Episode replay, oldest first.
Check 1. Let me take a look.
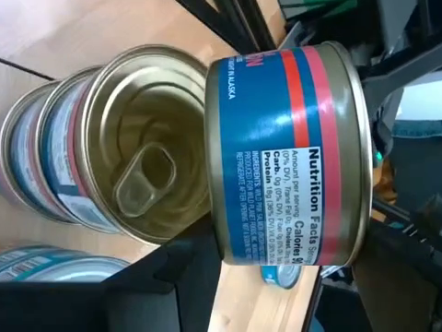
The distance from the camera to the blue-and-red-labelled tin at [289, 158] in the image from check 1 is 78 millimetres.
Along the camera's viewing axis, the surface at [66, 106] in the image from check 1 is 127 millimetres out.
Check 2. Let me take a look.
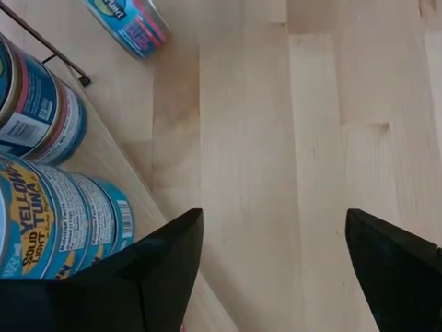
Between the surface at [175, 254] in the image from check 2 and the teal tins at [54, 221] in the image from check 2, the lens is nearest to the surface at [175, 254] in the image from check 2.
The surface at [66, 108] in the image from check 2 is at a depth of 237 millimetres.
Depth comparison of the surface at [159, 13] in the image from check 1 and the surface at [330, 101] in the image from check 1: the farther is the surface at [159, 13] in the image from check 1.
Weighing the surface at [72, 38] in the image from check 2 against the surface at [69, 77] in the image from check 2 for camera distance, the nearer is the surface at [69, 77] in the image from check 2.
